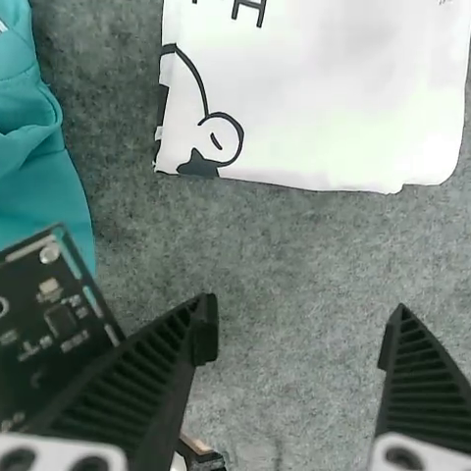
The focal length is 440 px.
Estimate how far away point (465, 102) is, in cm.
25.6
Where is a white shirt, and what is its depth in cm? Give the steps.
Position in the image: (317, 88)
Endpoints: (160, 85), (464, 98)
Size in pixels = √((464 − 160)² + (98 − 85)²) = 304 px
Actual size ≈ 15.7 cm
Distance = focal length × actual size ÷ size in pixels = 440 × 15.7 ÷ 304 = 22.7 cm
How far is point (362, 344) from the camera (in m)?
0.281
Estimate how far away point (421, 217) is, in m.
0.268
